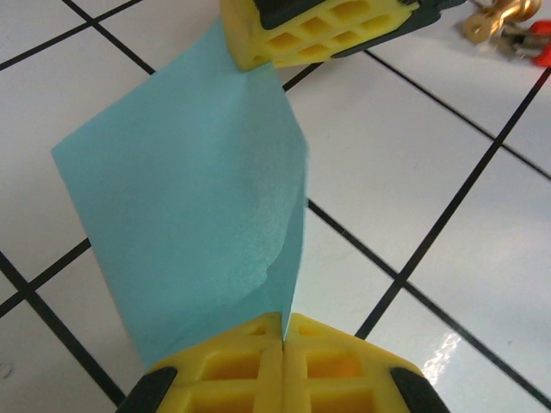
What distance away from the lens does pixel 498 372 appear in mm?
128

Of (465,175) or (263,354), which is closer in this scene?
(263,354)

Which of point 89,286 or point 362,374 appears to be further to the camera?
point 89,286

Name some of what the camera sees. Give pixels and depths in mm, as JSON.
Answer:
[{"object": "paper", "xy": [190, 198], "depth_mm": 143}]

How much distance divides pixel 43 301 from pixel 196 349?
82 mm

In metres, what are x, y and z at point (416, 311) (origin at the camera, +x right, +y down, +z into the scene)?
(0.057, 0.041, 0.135)

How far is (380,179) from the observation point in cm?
15.9

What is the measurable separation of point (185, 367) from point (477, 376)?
11.7 cm

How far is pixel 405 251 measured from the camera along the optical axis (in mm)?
145

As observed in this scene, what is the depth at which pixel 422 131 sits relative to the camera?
0.574 ft

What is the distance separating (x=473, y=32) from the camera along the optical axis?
0.206m

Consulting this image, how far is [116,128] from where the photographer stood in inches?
6.04

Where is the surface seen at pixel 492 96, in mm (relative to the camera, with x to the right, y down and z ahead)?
(125, -64, 193)

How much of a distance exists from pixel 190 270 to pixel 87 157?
0.068 m

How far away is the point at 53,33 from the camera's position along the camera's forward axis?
0.566 ft

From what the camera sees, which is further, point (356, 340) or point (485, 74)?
point (485, 74)

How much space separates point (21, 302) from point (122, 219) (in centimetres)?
4.4

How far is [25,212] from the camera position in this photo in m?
0.132
